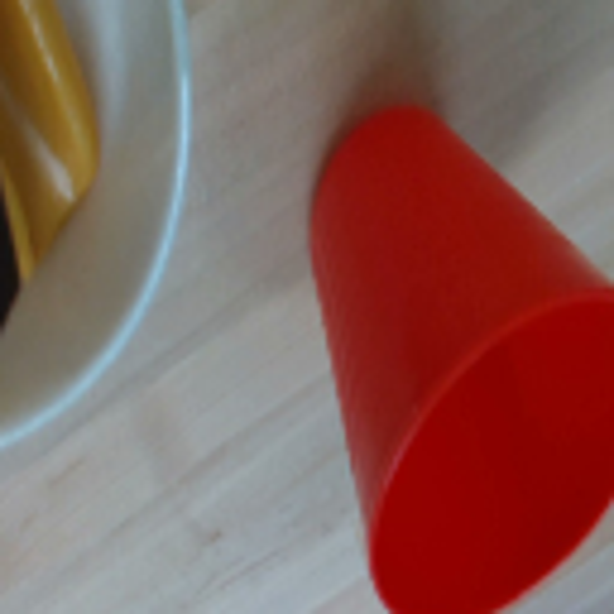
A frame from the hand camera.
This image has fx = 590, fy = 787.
far object the cup at 467,386 vs point 371,347: The cup at 467,386
point 131,544 depth from viewpoint: 0.231 m
point 328,122 depth: 0.172 m
depth of point 462,179: 0.145 m
distance the cup at 467,386 to point 371,347: 0.071 m
